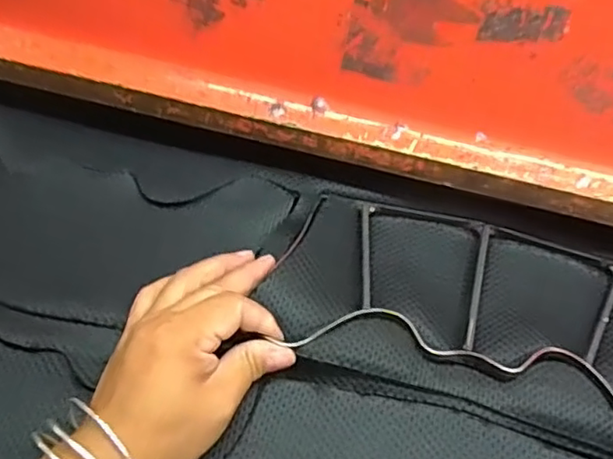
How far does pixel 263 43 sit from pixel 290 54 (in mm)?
18

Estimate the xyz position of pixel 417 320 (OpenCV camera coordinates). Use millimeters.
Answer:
(71, 59, 394)

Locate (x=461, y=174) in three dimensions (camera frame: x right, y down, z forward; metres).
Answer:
(0.100, -0.035, 0.395)

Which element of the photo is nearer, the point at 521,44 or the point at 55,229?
the point at 521,44

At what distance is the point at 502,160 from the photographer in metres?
0.392

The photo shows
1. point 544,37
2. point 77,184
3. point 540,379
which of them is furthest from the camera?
point 77,184

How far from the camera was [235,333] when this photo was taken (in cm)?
36.0

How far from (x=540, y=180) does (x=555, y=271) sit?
70 mm

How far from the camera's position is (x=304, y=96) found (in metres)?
0.413

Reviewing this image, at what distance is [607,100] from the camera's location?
0.349 metres

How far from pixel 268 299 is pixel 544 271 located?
0.621 ft

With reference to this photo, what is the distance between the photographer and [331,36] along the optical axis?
0.366m

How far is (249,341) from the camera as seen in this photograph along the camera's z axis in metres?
0.361

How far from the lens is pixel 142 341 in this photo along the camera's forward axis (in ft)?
1.086

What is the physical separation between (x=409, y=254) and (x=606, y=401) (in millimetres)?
150

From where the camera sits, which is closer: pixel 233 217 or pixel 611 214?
pixel 611 214

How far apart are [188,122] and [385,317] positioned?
0.188 m

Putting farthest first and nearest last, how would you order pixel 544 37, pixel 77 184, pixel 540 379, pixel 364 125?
pixel 77 184, pixel 364 125, pixel 540 379, pixel 544 37

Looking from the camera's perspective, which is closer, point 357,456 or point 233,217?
point 357,456

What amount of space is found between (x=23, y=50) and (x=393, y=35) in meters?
0.261

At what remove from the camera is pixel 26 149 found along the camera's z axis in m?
0.471

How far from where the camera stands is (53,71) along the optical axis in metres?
0.435

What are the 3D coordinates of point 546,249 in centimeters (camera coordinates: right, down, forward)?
(16.8, 1.4, 42.9)
